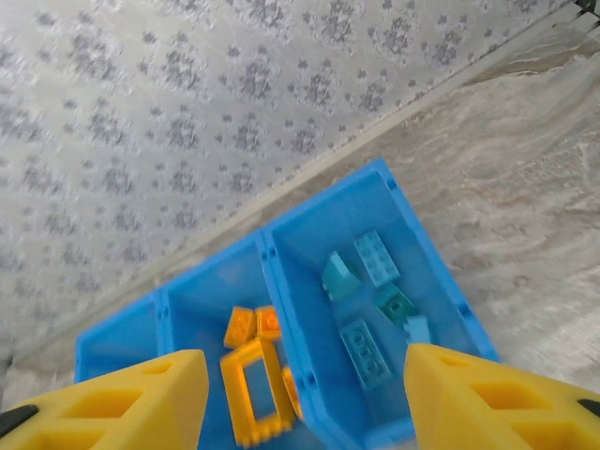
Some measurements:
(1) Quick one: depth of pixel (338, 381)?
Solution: Pixel (338, 381) sits 35.0 cm from the camera.
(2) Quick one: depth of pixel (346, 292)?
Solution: Pixel (346, 292) sits 44.4 cm from the camera.
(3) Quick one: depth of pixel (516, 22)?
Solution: Pixel (516, 22) sits 48.8 cm from the camera.
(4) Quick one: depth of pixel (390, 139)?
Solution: Pixel (390, 139) sits 51.5 cm from the camera.
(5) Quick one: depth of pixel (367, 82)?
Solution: Pixel (367, 82) sits 49.0 cm from the camera.
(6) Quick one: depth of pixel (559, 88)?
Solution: Pixel (559, 88) sits 43.3 cm from the camera.
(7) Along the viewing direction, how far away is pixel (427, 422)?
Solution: The camera is separated from pixel (427, 422) by 7.9 cm.
